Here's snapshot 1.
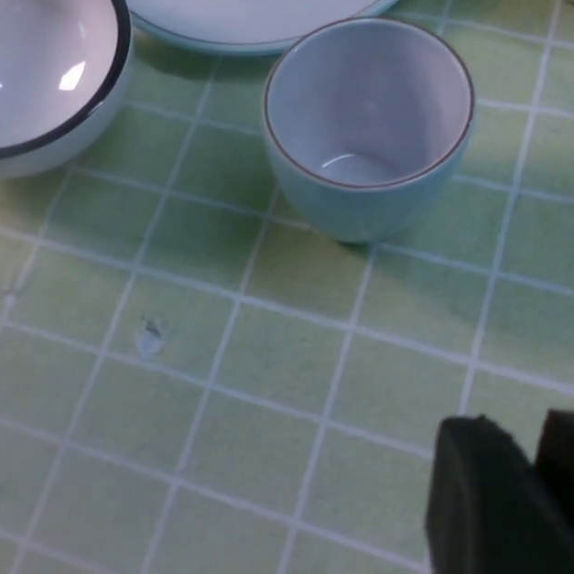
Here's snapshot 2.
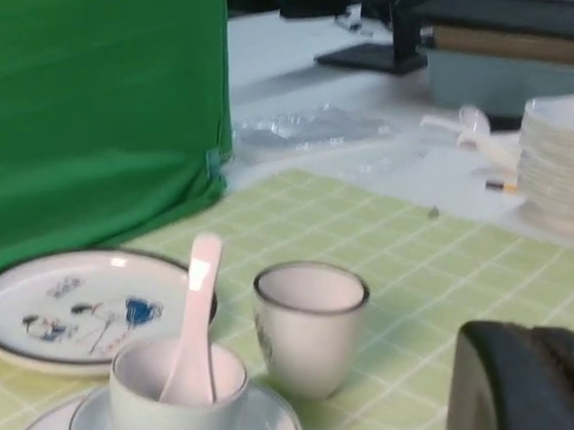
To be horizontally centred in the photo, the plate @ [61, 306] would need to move right.
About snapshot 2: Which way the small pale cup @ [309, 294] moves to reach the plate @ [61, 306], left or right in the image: left.
